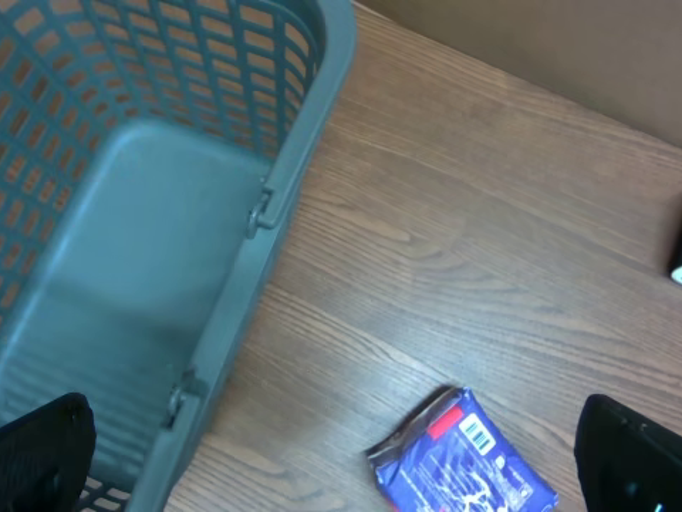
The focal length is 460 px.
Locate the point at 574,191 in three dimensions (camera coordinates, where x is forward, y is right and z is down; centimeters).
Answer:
(55.7, 27.9, -7.7)

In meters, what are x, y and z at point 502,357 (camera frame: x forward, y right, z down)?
(0.505, 0.175, 0.111)

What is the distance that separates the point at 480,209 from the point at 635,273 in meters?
0.190

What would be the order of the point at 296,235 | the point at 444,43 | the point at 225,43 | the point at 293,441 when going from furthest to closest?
the point at 444,43 → the point at 296,235 → the point at 293,441 → the point at 225,43

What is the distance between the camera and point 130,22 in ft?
1.192

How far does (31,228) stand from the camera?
1.489ft

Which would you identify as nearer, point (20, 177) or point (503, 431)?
point (20, 177)

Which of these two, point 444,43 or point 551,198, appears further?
point 444,43

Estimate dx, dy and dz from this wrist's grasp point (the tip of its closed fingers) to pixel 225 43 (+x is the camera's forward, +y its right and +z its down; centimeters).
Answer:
(24.6, -8.3, -19.3)

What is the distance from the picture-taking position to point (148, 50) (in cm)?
39.7

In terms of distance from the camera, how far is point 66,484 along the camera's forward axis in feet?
0.274

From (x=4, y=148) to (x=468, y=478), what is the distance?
49.3 cm

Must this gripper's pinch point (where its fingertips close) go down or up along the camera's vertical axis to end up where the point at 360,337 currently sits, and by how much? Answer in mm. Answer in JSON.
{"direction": "down", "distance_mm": 55}

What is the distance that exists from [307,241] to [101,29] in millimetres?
281

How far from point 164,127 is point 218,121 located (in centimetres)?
8.5

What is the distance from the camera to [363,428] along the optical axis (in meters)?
0.482

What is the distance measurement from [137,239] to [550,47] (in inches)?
20.59

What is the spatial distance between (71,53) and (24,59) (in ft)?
0.157

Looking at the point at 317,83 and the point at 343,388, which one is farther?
the point at 343,388

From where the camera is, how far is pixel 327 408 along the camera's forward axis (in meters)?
0.485

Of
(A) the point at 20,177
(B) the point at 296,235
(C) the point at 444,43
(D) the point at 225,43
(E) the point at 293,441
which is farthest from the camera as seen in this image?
(C) the point at 444,43

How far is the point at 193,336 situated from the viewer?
0.479 m

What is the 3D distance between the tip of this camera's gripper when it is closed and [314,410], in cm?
41.1

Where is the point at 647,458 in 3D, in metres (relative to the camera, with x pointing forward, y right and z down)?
(0.070, 0.046, 0.030)

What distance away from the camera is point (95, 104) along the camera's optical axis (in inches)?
18.62

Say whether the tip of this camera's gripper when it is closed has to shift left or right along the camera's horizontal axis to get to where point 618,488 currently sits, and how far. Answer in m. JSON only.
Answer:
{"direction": "right", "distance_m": 0.049}

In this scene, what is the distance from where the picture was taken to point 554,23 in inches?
20.29
